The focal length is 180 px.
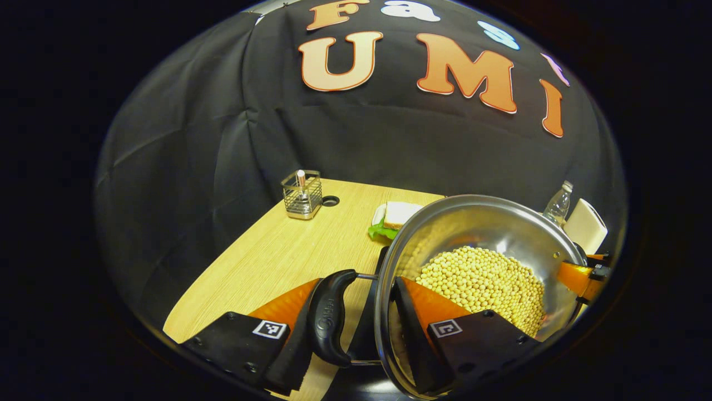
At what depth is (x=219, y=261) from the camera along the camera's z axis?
26.7 cm

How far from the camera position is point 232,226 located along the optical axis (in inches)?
23.59

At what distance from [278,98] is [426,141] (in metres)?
0.627

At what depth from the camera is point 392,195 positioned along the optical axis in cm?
55.4

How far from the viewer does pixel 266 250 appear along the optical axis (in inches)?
12.55

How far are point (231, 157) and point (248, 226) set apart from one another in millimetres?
339

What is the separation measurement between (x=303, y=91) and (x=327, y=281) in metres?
0.725

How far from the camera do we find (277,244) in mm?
341

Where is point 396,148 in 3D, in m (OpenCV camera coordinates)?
(0.145, -0.218, 0.594)

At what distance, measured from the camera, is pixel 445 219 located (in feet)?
0.603

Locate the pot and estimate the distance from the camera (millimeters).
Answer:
(480, 241), 198 millimeters

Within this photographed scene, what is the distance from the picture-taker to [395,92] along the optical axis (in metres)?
0.465

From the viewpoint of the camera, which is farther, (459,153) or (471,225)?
(459,153)

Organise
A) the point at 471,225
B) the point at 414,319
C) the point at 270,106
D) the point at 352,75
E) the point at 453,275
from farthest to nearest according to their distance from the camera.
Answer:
1. the point at 270,106
2. the point at 352,75
3. the point at 471,225
4. the point at 453,275
5. the point at 414,319

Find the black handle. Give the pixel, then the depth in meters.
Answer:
(329, 317), 0.082 meters

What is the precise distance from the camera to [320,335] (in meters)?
0.068

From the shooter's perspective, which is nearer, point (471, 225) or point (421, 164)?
point (471, 225)

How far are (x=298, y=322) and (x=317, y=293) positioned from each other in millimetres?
33

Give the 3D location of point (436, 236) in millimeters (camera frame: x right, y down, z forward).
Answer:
(95, 45, 189)
